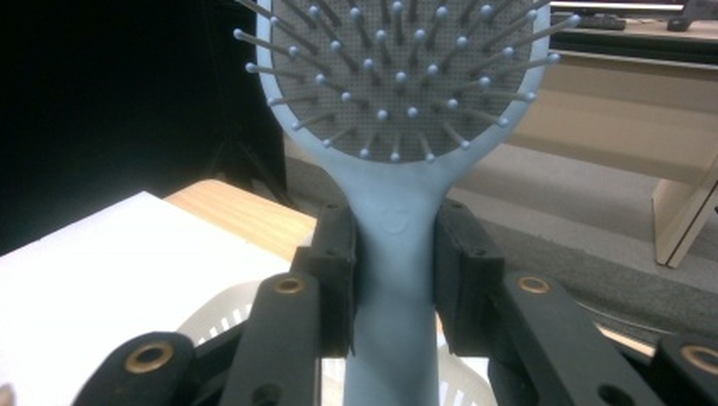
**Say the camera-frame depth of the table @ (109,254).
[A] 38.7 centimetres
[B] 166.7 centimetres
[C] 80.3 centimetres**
A

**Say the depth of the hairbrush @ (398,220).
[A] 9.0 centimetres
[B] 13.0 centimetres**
A

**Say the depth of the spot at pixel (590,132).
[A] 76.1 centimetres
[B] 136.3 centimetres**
B

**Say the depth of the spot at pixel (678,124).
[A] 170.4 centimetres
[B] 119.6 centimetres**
B

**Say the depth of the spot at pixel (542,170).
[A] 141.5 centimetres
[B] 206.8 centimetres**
B

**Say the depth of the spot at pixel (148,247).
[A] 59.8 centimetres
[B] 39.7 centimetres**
B

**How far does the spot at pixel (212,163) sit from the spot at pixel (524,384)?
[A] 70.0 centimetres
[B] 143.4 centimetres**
B

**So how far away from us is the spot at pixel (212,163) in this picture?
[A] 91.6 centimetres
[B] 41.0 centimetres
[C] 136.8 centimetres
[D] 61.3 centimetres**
C

